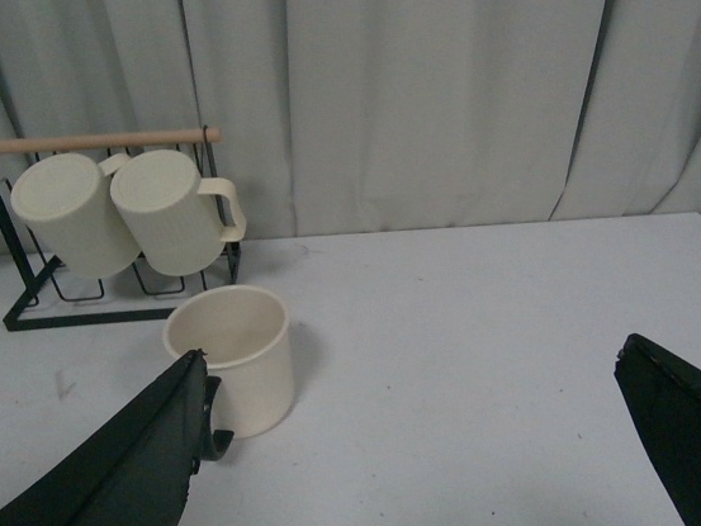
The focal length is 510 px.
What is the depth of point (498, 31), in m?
0.51
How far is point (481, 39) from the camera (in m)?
0.51
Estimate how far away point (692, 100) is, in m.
0.58
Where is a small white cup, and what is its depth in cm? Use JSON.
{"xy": [61, 195], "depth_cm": 41.0}
